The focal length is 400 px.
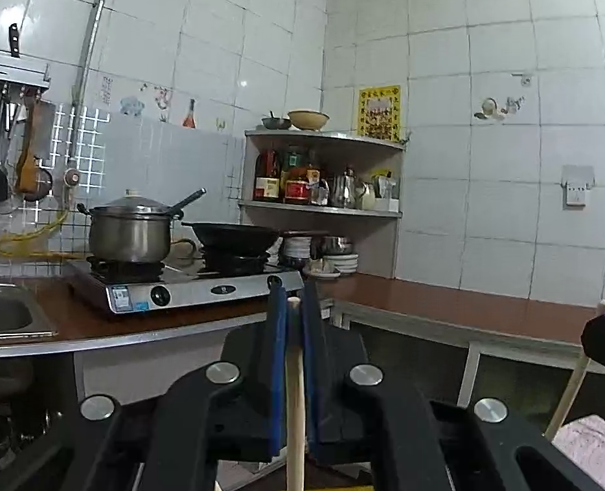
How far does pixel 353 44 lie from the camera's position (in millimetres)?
2000

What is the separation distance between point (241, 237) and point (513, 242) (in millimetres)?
1112

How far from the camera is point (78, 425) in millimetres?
66

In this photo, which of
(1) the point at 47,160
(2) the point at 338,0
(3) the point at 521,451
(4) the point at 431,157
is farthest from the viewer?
(2) the point at 338,0

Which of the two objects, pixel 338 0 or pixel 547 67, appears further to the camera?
pixel 338 0

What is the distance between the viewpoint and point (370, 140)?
66.69 inches

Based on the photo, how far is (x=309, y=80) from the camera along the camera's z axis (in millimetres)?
2069

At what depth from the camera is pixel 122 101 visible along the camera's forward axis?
128.2cm

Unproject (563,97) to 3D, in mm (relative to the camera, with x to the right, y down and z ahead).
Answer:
(1106, -584, 1330)

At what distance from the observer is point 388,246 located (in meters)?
1.90

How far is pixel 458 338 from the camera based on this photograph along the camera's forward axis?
112.3 centimetres

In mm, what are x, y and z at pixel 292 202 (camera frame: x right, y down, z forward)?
(-44, -190, 1744)

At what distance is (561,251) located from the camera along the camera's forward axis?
54.56 inches

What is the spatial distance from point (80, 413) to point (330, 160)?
1953 millimetres

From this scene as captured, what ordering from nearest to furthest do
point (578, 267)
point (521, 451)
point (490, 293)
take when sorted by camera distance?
point (521, 451)
point (578, 267)
point (490, 293)

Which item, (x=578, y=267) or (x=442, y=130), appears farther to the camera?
(x=442, y=130)

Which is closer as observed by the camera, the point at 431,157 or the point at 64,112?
the point at 64,112

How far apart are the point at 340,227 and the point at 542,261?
1.00m

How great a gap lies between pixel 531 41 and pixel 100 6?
1.78m

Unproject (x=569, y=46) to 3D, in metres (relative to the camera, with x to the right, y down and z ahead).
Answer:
(1.164, -0.812, 1.274)

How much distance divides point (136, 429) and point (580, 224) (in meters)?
1.71

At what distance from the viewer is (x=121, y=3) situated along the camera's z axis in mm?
1184

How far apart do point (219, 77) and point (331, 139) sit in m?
0.57
